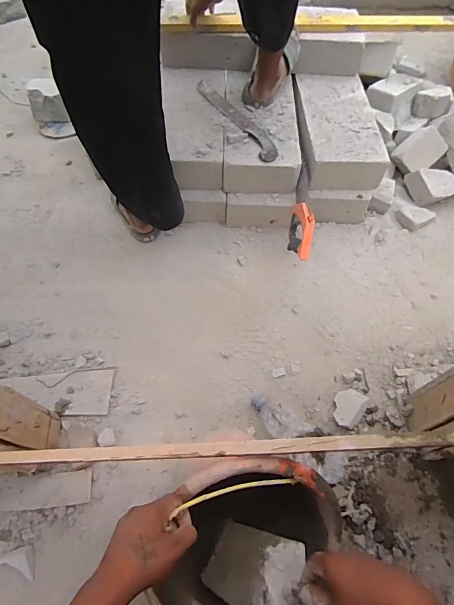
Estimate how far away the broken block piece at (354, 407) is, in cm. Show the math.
Opposite edges: (358, 391), (337, 424)
True span ≈ 8.8 cm
Apparent span = sqrt((358 - 337)^2 + (424 - 391)^2) = 39 px
Focal length ≈ 380 px
Distance from the camera = focal length * true span / apparent span = 380 * 8.8 / 39 = 85.7 cm
